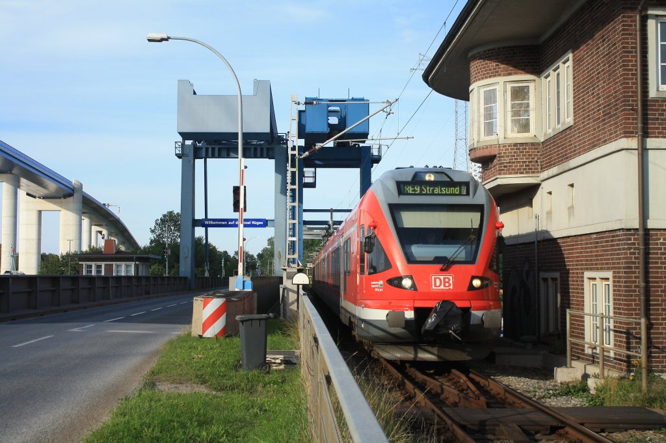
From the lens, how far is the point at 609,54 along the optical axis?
1234 cm

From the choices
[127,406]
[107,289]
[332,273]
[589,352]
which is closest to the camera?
[127,406]

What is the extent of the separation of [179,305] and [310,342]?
26463 millimetres

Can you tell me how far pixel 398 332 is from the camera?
36.9 feet

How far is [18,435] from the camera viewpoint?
22.9 ft

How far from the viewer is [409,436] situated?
702 centimetres

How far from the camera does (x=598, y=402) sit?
1039 centimetres

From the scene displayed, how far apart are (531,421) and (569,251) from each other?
20.9 feet

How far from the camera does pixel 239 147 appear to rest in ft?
73.8

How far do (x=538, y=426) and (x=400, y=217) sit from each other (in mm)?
4587

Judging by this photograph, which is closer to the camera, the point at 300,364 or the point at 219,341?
the point at 300,364

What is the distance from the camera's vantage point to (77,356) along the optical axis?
42.0 feet

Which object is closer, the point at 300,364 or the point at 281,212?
the point at 300,364

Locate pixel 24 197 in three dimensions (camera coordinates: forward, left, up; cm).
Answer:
(7138, 3158, 250)

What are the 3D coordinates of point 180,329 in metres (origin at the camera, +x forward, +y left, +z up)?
(18.91, 4.13, -2.92)

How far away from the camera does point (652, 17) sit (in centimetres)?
1202

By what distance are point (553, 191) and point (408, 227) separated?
195 inches

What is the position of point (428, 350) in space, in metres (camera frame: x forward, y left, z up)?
(11.68, -1.61, -2.16)

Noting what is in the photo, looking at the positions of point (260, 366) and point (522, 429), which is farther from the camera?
point (260, 366)

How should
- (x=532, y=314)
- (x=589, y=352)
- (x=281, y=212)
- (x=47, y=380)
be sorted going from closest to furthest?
(x=47, y=380) → (x=589, y=352) → (x=532, y=314) → (x=281, y=212)

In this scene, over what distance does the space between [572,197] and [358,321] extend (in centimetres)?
546

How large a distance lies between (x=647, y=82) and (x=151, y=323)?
1496 centimetres

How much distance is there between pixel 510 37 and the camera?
54.2 ft
